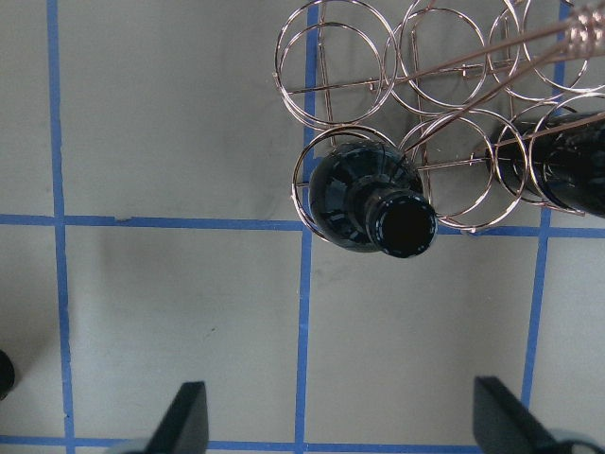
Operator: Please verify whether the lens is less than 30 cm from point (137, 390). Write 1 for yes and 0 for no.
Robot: 0
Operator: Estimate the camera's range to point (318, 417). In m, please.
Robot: Roughly 0.462 m.
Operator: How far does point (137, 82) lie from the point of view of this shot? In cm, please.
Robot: It's 41.3 cm away.
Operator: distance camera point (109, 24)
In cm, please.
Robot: Approximately 40.6 cm.
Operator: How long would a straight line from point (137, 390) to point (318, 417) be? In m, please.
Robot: Looks like 0.191 m.
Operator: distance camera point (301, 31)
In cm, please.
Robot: It's 40.6 cm away.
